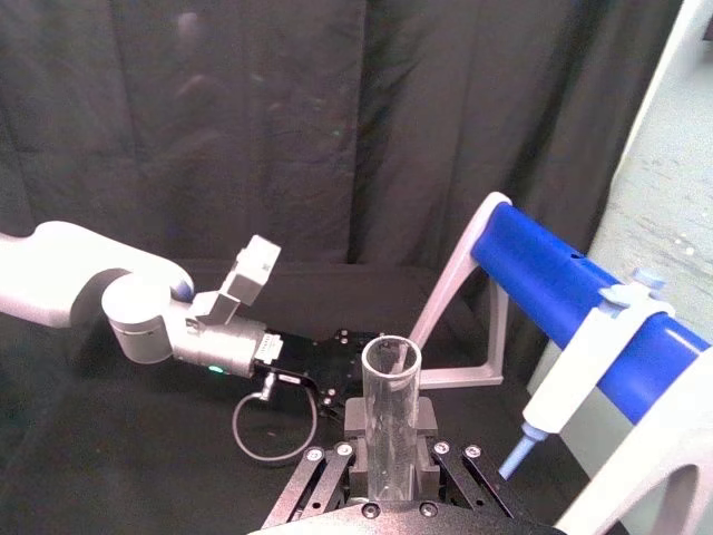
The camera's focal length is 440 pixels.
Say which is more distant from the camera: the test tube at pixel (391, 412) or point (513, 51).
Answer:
point (513, 51)
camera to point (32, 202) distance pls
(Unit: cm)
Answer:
78.9 cm
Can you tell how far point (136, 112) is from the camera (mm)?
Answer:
730 mm
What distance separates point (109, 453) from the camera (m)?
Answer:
0.454 m
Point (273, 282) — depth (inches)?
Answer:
32.0 in
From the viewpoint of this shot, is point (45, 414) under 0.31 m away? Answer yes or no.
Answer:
no
